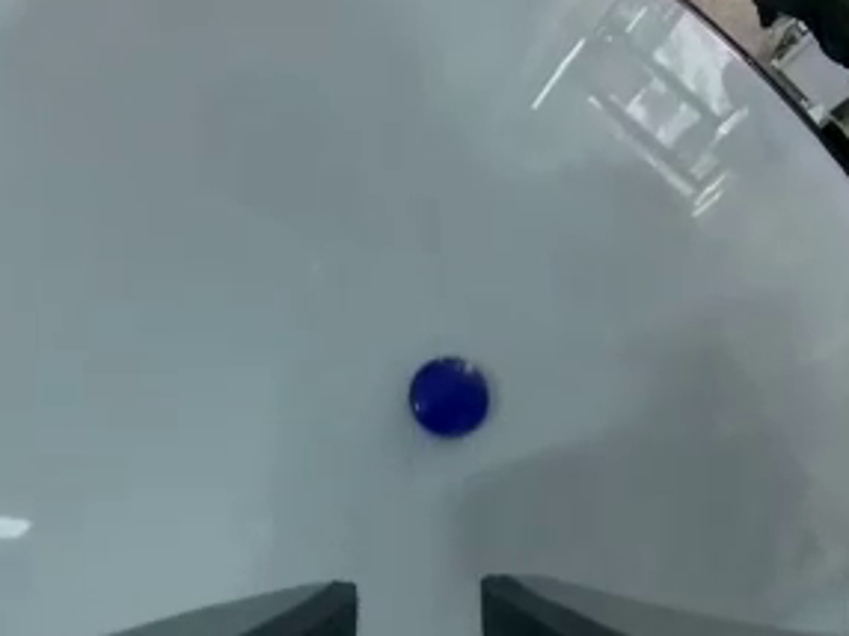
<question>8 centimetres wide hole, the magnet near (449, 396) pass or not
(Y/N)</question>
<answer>Y.</answer>
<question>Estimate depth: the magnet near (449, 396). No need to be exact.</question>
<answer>21 centimetres.</answer>
